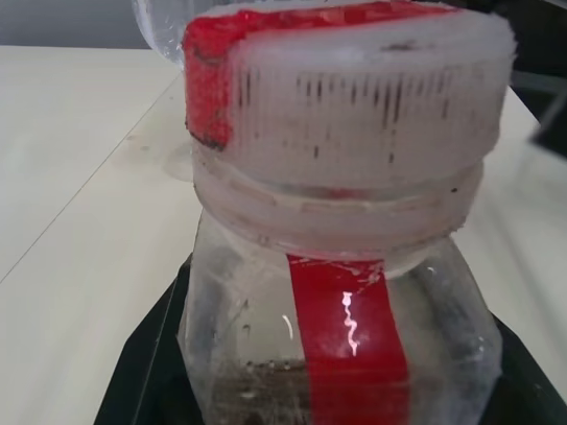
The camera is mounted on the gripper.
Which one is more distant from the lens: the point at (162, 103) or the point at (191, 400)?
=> the point at (162, 103)
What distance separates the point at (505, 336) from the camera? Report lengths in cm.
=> 6.7 cm
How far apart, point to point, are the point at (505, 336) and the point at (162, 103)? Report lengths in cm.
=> 43.5 cm
